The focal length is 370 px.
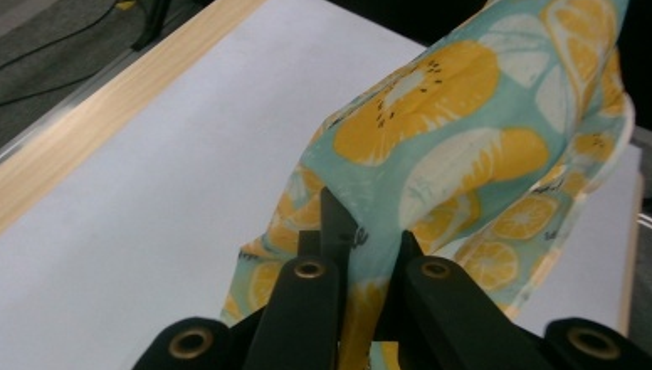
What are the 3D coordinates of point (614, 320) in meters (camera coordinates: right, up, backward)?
(0.264, -0.124, -0.337)

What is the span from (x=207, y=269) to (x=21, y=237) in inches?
6.19

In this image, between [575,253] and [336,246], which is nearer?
[336,246]

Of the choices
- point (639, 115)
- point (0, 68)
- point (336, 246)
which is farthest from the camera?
point (639, 115)

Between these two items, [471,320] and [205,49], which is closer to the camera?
[471,320]

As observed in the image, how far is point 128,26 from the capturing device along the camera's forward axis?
1.273m

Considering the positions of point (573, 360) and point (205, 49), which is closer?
point (573, 360)

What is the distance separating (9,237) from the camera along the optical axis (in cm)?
29.3

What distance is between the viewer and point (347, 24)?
48.0 centimetres

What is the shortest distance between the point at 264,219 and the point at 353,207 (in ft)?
0.828

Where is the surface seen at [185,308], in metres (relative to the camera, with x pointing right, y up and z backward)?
(-0.113, -0.099, -0.287)

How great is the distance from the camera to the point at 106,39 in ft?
4.036

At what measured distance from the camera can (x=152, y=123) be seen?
0.365 m

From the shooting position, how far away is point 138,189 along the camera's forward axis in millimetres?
329

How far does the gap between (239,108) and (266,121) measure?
0.108ft

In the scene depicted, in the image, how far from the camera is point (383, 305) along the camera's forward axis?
8.1 cm

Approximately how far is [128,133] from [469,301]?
373 millimetres

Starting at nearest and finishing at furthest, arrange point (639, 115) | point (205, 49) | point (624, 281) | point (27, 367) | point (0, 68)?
point (27, 367) < point (624, 281) < point (205, 49) < point (0, 68) < point (639, 115)

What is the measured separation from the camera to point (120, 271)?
29.3 cm

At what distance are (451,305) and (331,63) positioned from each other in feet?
1.367

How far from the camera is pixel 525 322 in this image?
32.3 cm

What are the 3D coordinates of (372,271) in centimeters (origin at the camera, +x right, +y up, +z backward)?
(1.0, -1.9, -8.2)

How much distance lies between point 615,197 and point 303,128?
35.1cm
